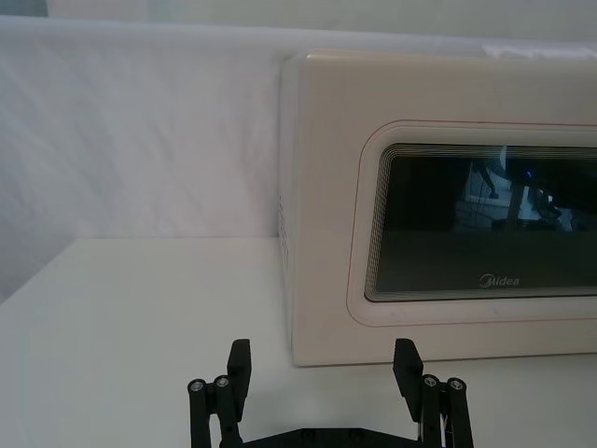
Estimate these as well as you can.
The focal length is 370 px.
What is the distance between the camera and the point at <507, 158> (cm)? approximately 25.3 cm
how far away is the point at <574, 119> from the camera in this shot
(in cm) approximately 24.0 cm
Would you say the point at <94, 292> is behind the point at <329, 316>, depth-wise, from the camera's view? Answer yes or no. yes
